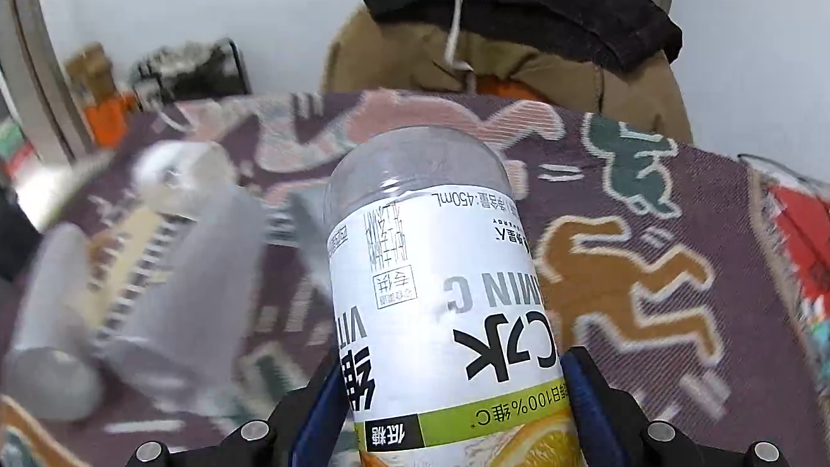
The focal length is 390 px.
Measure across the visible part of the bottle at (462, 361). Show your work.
Actual size ≈ 5.6 cm
Endpoints: (347, 390), (554, 339)
Apparent size = √((554 - 347)² + (390 - 339)²) = 213 px
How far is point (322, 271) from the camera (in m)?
0.26
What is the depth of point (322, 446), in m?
0.08
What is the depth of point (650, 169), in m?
0.34
